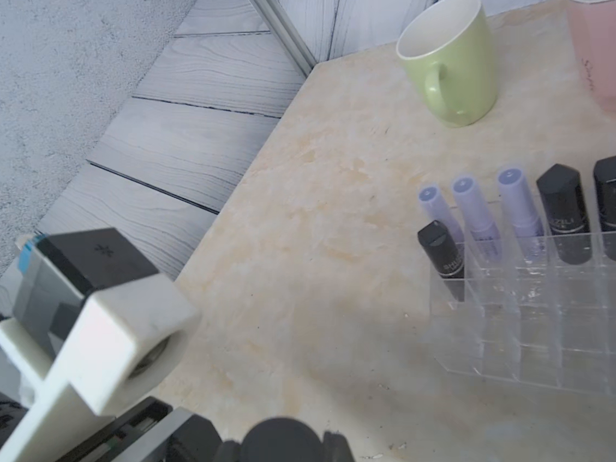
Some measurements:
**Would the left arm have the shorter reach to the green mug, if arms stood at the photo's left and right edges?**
No

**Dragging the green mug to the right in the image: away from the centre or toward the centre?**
Away from the centre

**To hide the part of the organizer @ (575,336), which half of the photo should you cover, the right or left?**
Right

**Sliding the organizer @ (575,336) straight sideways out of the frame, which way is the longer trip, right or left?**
Left

